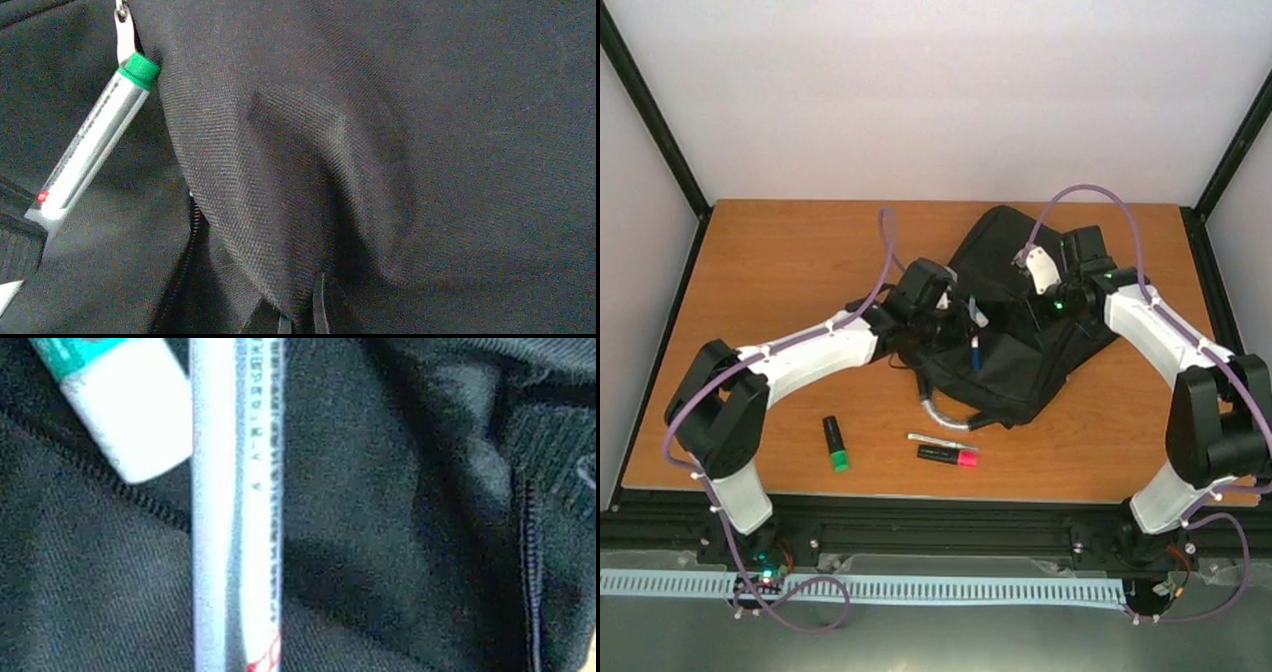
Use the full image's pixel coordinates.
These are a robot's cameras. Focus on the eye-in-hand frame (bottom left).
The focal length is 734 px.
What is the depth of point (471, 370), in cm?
13.6
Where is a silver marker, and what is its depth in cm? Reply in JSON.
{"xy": [240, 508], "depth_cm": 8.2}
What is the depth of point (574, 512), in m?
0.137
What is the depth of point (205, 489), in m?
0.084
